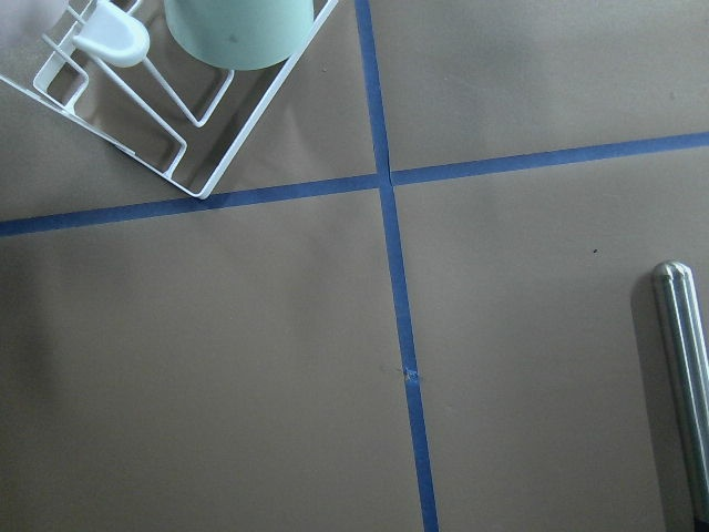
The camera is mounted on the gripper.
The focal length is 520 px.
Distance, the surface at (6, 142) to the surface at (271, 270)? -> Just about 7.8 inches.
How far off is the surface at (6, 142) from whoever took this picture? -> That's 13.5 inches.
I need the actual distance from the surface at (598, 310) to the surface at (495, 132), not the on-screen one. -> I'd say 5.6 inches.
Any idea how far the surface at (478, 221) is from the surface at (208, 378)? -> Looks like 8.3 inches.
The surface at (478, 221) — depth? -> Its depth is about 13.8 inches.
